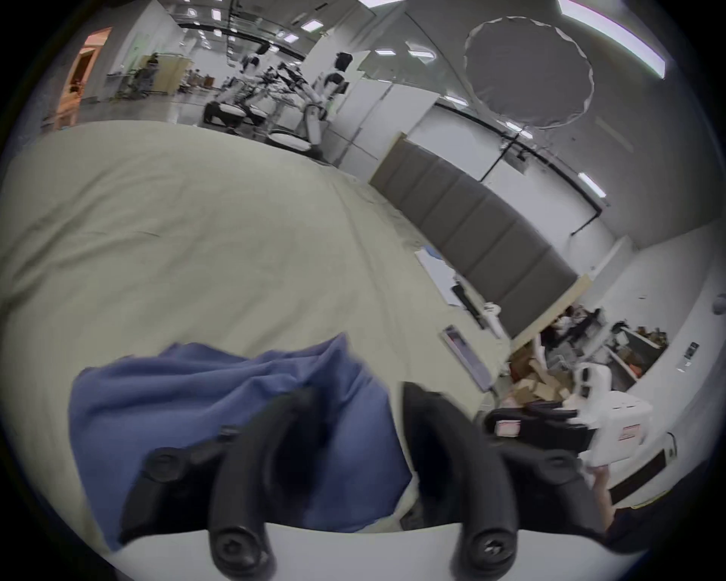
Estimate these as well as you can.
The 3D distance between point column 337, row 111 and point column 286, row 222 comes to 430 cm.
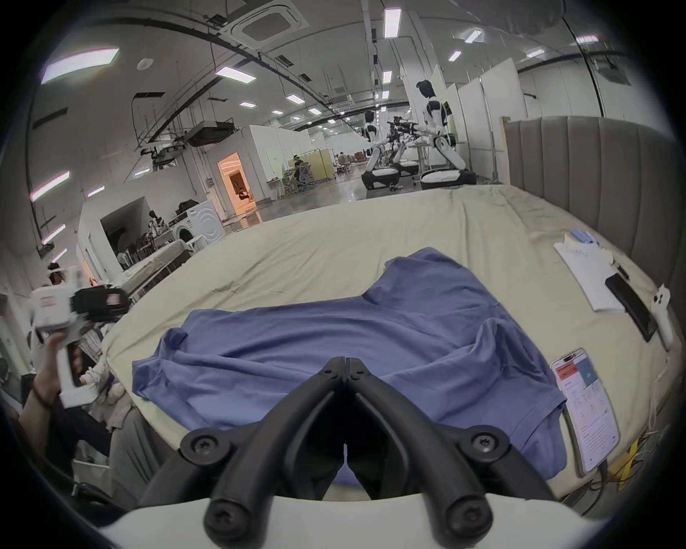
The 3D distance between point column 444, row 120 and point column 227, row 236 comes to 252 cm.
